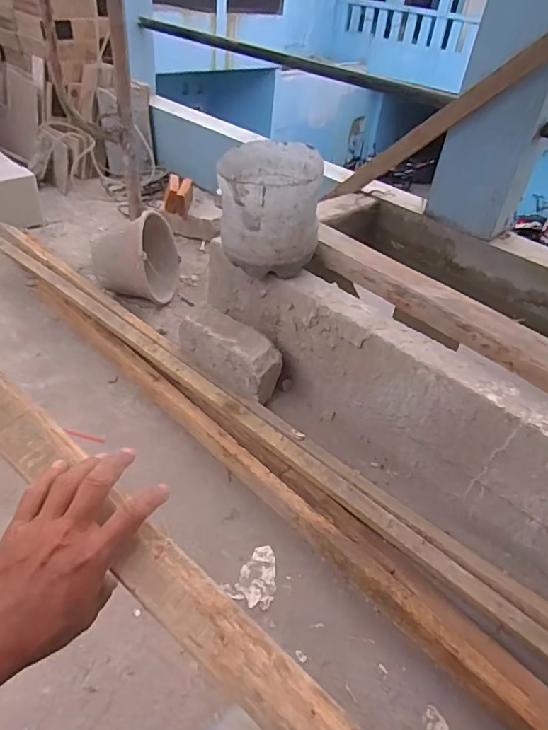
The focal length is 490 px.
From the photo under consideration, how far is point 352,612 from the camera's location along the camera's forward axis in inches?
36.09

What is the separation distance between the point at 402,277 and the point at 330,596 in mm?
753

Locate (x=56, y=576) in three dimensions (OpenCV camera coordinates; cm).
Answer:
(-16.0, 15.6, 36.3)

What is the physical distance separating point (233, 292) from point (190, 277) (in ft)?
1.405

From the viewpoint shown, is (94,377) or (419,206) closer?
(94,377)

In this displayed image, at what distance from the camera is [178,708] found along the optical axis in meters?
0.770

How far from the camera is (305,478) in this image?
108.5cm

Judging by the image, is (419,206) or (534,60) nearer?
(534,60)

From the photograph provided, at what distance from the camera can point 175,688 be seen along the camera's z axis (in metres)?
0.790

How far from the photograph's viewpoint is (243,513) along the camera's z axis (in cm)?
107.6

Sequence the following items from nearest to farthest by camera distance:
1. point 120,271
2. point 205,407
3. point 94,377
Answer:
point 205,407 < point 94,377 < point 120,271

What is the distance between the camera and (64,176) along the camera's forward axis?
91.18 inches

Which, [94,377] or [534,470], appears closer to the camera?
[534,470]

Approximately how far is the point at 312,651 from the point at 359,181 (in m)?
1.516

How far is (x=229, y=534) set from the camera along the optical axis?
1015 millimetres

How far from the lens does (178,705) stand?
30.44 inches

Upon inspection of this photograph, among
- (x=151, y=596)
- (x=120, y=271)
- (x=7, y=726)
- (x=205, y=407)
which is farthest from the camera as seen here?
(x=120, y=271)

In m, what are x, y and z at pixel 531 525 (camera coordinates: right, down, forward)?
(0.526, 0.329, 1.006)

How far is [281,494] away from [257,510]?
9.4 centimetres

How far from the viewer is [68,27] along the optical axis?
2.219 meters

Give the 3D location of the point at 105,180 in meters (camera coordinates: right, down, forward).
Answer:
(-0.822, -0.902, 2.406)

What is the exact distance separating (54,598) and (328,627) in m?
0.673

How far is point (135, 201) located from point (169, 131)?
3.634 feet
